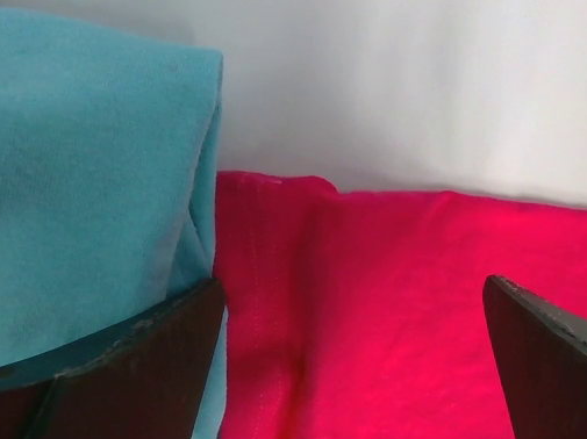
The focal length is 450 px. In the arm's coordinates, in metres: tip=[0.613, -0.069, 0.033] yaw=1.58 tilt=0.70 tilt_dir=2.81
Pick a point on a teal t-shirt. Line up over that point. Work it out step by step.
Teal t-shirt: pixel (85, 185)
Spot straight below the gripper: (341, 273)
Offset right in the picture ≈ -0.067 m
Offset up in the picture ≈ 0.038 m
Picture right, in the arm's axes = (cos(yaw), sin(yaw)) = (cos(1.58), sin(1.58)) = (-0.009, 1.000)
Picture up, in the arm's axes = (-sin(yaw), cos(yaw)) = (-1.000, -0.009)
Move = offset right · picture right + offset up · picture up = -0.067 · (-0.009, 1.000) + 0.038 · (-1.000, -0.009) = (-0.037, -0.067) m
New position = tip + move = (0.613, -0.069) + (-0.037, -0.067) = (0.576, -0.136) m
Distance to move = √((-0.037)² + (-0.067)²) = 0.077 m
Lined up already (within 0.02 m)? 0.077 ≥ 0.02, so no
